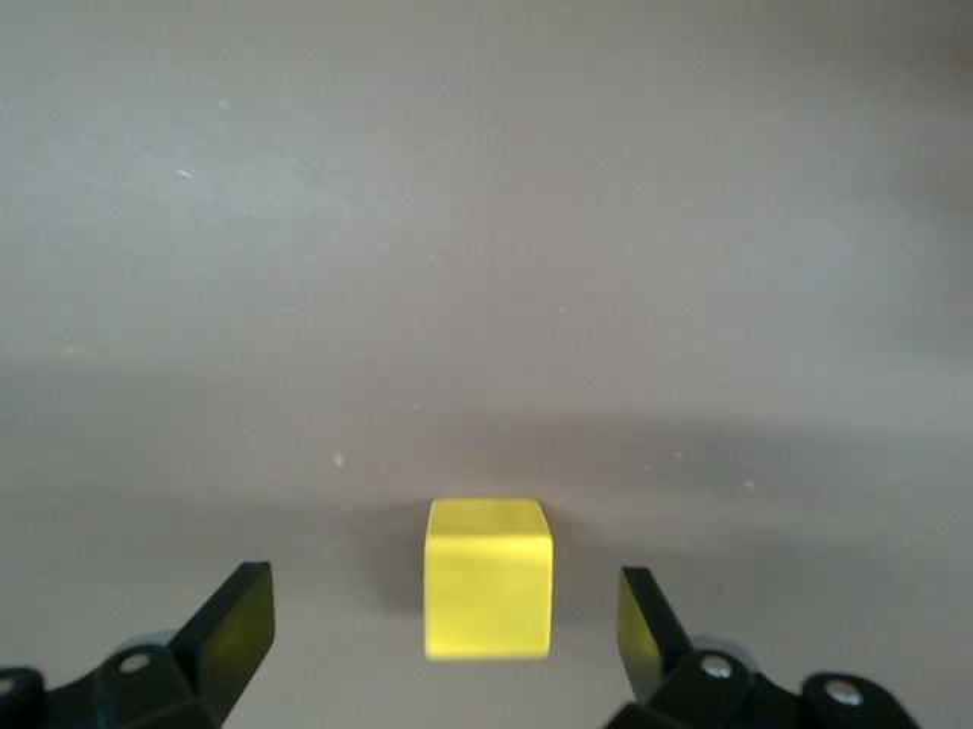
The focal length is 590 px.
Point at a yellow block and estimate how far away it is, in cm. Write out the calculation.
Pixel: (488, 545)
Endpoints: (488, 498), (488, 656)
Apparent size = 656 - 498 = 158 px
Real size ~ 6.5 cm
Distance from the camera = focal length * real size / apparent size = 590 * 6.5 / 158 = 24.3 cm
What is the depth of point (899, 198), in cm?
26.1
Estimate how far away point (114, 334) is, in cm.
26.4
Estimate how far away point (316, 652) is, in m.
0.282
